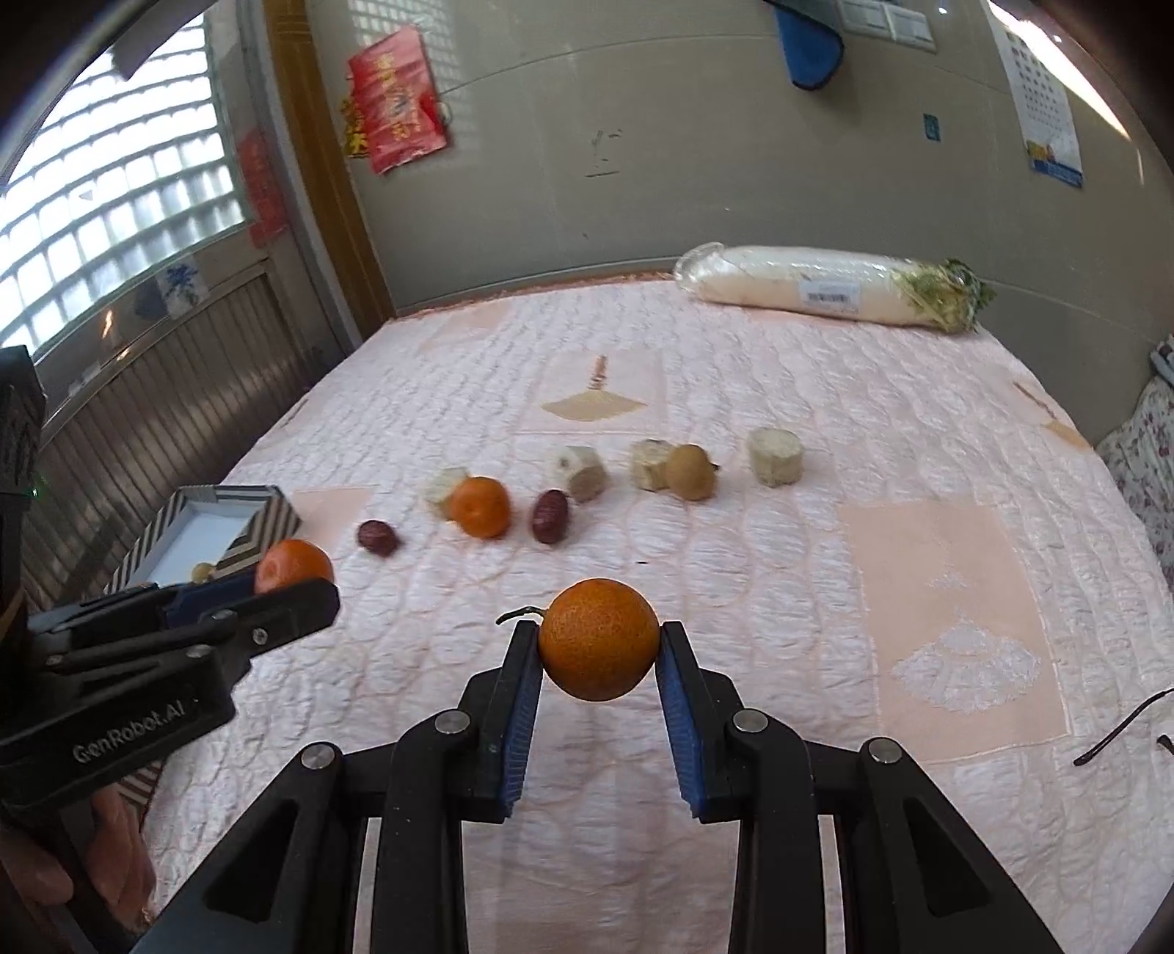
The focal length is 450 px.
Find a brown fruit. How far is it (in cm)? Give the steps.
Pixel: (552, 511)
Endpoints: (550, 490), (550, 544)
Span in pixels = 544 - 490 = 54 px
True span: about 2.7 cm
Depth = focal length * true span / span in pixels = 450 * 2.7 / 54 = 22.5 cm
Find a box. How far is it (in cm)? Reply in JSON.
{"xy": [226, 528], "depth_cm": 30.4}
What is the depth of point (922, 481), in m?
0.203
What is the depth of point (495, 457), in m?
0.289
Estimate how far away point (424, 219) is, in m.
0.643
